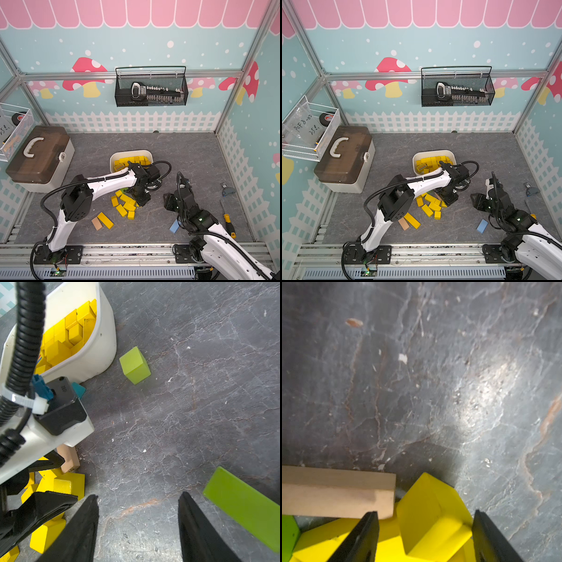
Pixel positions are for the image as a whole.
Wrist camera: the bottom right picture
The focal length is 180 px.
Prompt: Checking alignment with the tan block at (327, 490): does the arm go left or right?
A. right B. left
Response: B

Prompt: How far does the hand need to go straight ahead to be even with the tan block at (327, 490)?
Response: 9 millimeters.

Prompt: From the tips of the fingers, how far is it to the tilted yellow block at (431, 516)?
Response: 10 millimeters.

